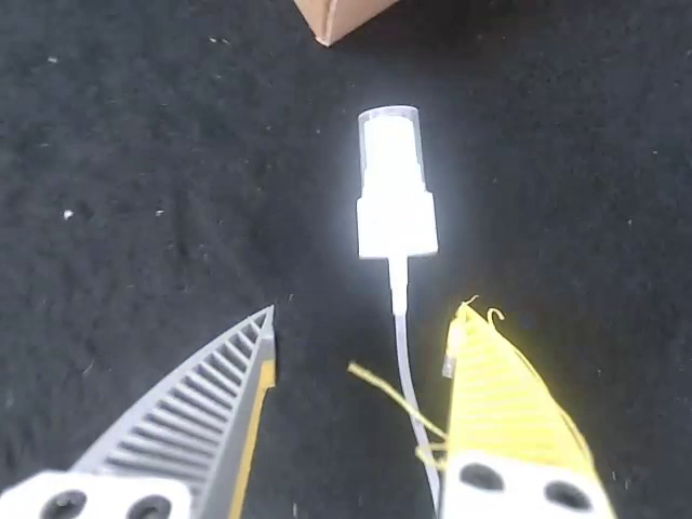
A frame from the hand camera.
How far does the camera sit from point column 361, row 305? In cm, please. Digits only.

16.2

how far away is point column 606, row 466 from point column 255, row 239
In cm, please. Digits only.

13.9

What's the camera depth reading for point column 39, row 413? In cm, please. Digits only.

16.1

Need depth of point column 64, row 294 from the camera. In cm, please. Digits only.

16.0

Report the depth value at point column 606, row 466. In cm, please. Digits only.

16.4

